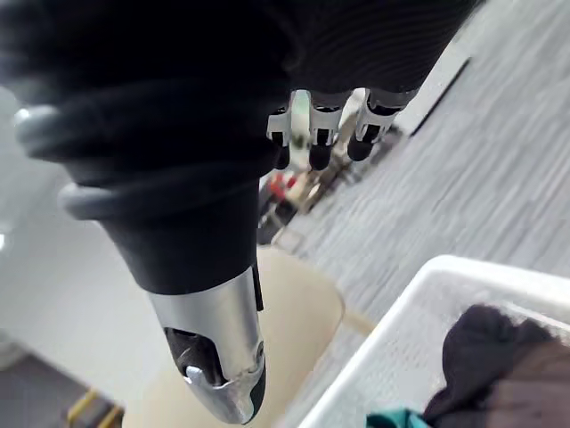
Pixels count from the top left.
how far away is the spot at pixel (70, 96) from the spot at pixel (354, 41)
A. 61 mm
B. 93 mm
A. 61 mm

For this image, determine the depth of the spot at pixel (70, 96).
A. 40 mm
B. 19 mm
A. 40 mm

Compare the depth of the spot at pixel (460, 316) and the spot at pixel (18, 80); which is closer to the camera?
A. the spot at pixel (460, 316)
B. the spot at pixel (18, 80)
B. the spot at pixel (18, 80)

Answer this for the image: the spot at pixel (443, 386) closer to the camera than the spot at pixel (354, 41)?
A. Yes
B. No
B. No

